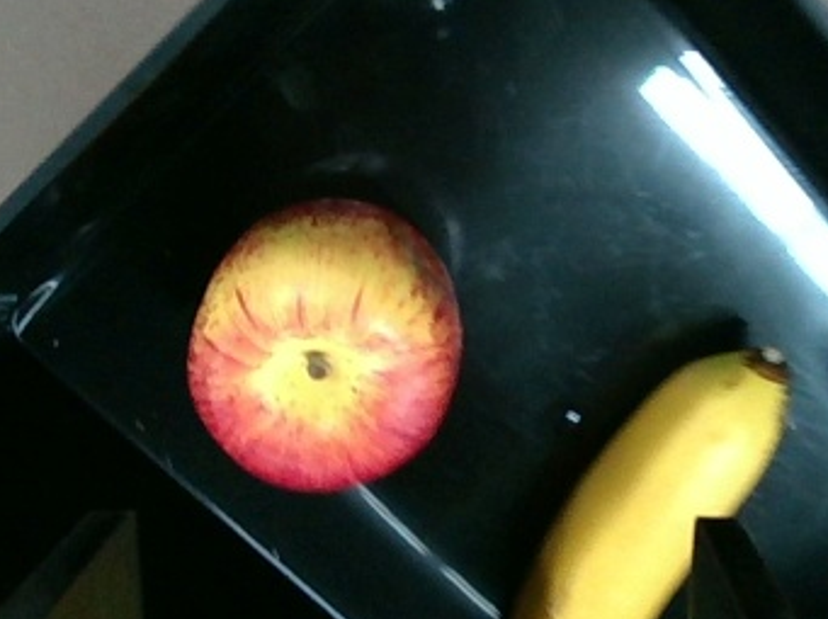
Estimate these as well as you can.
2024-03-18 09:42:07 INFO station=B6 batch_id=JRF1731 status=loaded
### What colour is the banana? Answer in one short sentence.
The banana is yellow.

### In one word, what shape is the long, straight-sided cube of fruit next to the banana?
Round

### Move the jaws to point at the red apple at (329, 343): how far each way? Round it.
Left: 2 centimeters / up: 3 centimeters

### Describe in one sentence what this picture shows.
A red and yellow apple and a banana lie in a shiny black tray, with dark gripper fingers visible at the bottom edge.

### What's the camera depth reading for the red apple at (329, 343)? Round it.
22 centimeters

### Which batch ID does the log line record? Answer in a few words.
Batch ID JRF1731

